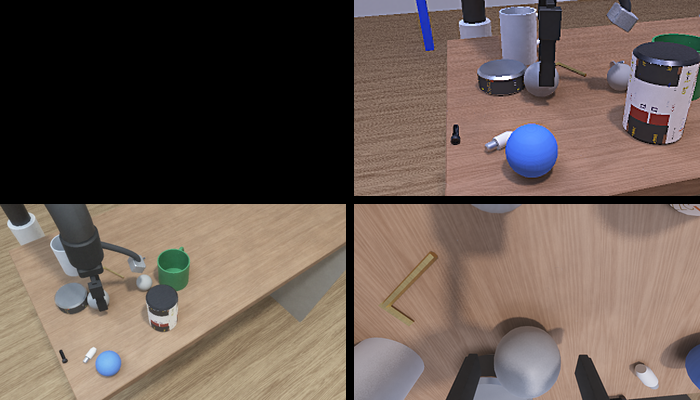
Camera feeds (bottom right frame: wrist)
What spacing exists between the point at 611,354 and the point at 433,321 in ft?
0.62

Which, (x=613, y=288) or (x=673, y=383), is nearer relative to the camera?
(x=613, y=288)

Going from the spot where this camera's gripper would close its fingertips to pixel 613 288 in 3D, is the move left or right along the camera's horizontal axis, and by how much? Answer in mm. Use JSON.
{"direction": "right", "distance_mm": 71}

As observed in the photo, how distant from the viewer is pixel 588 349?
16.1cm

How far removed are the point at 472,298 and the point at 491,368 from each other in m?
0.07

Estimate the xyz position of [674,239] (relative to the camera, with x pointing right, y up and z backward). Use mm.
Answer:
(102, 43, -102)

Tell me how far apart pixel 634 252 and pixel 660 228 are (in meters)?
0.02

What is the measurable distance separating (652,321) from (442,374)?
0.806 feet

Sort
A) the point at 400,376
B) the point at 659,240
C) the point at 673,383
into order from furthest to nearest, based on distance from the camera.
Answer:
the point at 673,383, the point at 400,376, the point at 659,240

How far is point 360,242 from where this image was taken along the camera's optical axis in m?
0.11

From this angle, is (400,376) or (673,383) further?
(673,383)

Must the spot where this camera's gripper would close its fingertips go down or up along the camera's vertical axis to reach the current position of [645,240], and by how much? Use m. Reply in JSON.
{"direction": "up", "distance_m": 0.091}

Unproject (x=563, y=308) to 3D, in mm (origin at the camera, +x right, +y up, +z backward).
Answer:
(33, -5, -133)

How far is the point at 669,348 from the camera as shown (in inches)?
6.17

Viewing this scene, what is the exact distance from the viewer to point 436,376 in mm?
193

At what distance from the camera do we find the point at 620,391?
201 millimetres

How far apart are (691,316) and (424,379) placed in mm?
308

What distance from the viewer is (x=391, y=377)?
0.463ft

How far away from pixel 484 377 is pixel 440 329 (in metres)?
0.07

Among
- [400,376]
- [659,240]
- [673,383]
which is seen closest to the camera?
[659,240]

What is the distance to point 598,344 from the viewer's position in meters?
0.16

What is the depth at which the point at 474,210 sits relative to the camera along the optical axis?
0.10 meters

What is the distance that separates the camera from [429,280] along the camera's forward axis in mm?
123

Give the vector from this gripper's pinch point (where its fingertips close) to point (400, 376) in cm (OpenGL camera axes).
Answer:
(-12.8, -2.7, -3.3)

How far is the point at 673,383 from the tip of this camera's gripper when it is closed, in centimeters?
20.8

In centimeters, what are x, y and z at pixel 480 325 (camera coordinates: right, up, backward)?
(-4.7, -2.4, -14.7)
